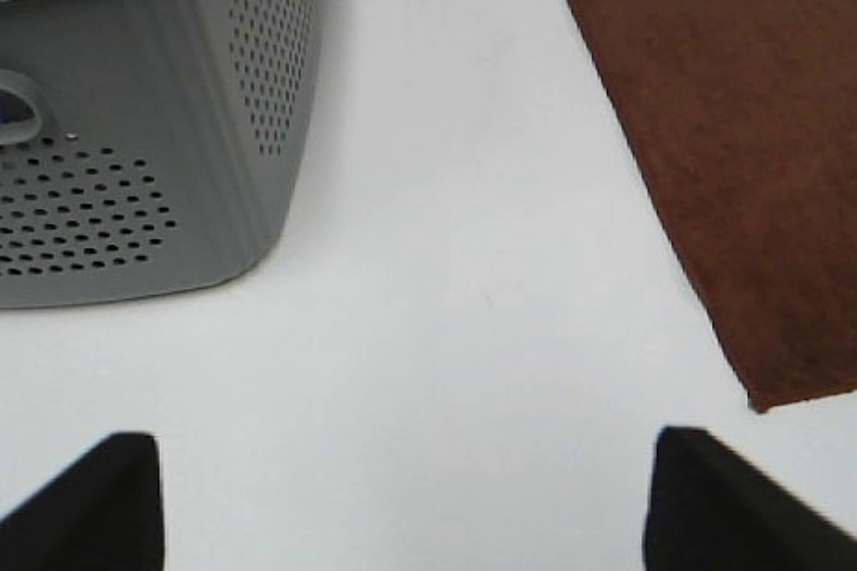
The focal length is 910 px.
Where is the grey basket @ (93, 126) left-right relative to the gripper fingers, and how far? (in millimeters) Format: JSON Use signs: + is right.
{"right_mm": -122}
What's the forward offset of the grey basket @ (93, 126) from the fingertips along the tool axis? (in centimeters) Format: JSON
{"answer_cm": 26.8}
